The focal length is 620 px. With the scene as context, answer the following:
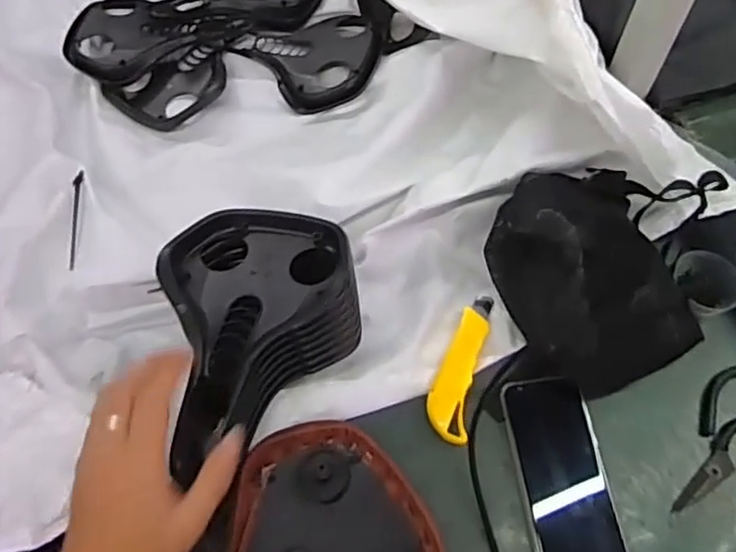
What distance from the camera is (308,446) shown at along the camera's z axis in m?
0.563

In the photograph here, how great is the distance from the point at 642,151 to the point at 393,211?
262 mm

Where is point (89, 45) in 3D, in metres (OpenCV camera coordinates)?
(-0.371, -0.309, 0.788)

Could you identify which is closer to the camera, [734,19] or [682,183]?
[682,183]

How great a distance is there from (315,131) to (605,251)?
360 millimetres

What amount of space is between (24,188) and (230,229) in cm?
24.9

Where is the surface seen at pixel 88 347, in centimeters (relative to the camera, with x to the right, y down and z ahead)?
(-27.9, 6.6, 62.9)

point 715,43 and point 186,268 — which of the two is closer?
point 186,268

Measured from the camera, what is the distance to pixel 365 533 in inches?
21.33

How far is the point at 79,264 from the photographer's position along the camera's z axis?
0.662m

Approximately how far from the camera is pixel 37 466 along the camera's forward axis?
53.2 centimetres

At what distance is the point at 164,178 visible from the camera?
0.712 meters

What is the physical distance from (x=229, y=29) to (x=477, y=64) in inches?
13.27

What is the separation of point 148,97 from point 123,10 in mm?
150

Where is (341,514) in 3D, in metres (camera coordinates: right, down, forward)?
(-0.023, 0.194, 0.551)

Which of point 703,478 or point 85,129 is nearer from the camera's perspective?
point 703,478

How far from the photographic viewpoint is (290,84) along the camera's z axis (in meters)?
0.757

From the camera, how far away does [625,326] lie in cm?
58.6

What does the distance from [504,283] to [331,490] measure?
0.257 m

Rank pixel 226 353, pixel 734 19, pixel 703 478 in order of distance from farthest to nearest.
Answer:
1. pixel 734 19
2. pixel 703 478
3. pixel 226 353

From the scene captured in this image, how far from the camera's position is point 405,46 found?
764mm

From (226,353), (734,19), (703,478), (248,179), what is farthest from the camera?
(734,19)

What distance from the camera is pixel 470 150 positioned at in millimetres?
678
